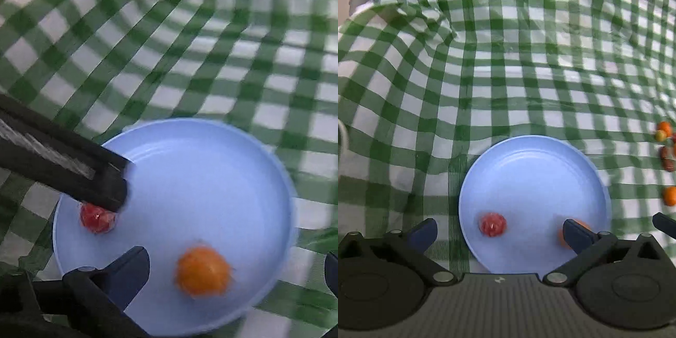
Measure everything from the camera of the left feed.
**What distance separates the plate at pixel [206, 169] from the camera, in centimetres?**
29 centimetres

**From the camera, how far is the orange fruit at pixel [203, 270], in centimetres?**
21 centimetres

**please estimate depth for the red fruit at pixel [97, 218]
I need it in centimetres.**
26 centimetres

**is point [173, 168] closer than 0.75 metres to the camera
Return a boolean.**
true

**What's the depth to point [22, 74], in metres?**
0.32 metres

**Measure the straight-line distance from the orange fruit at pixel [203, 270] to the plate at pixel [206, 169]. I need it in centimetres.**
11 centimetres

